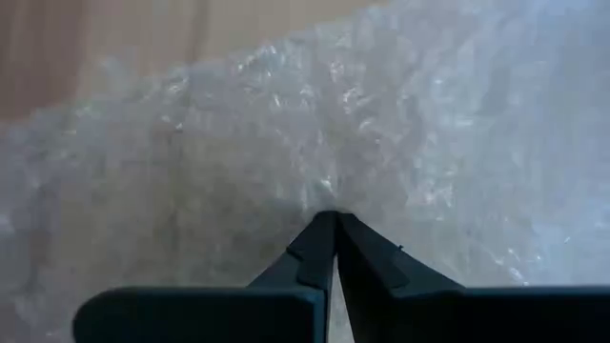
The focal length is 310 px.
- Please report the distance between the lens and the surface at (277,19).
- Around 0.083 metres
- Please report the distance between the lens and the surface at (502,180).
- Around 0.107 metres
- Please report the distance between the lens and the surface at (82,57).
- Around 0.065 metres
